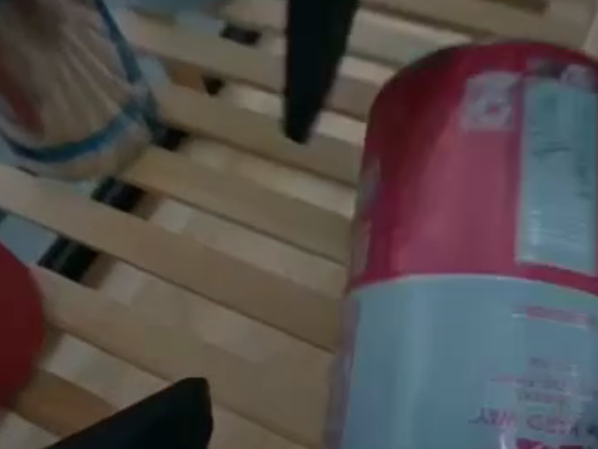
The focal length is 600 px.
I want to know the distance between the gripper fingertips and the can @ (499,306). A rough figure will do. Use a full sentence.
The can @ (499,306) is located 1 inch from the end effector's fingertips.
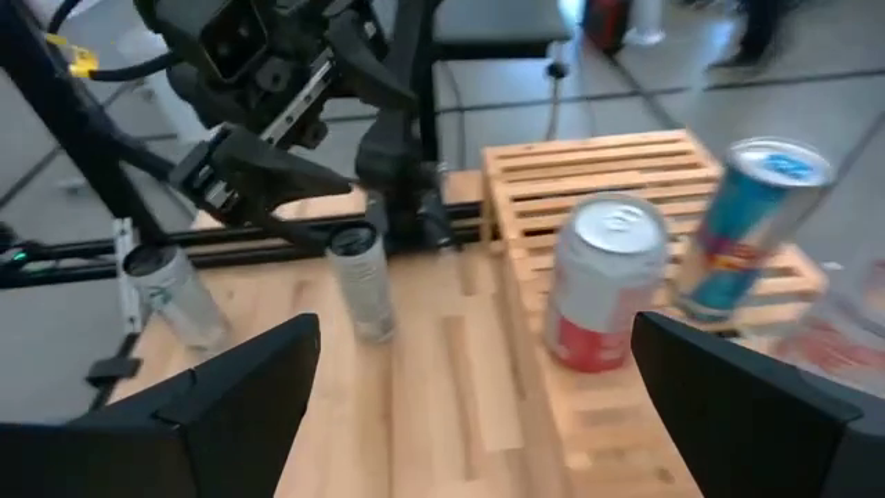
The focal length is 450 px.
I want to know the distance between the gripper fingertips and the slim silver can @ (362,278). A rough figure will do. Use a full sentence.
The slim silver can @ (362,278) is located 14 inches from the end effector's fingertips.
